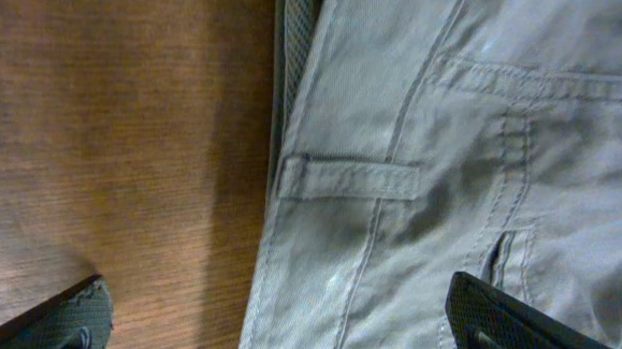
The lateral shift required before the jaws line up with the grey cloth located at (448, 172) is 6.5 cm right.
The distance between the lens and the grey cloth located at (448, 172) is 13.3 cm.
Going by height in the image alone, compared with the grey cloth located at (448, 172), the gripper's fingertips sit lower.
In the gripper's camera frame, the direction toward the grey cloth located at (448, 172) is up.
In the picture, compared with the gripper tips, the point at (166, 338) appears lower.
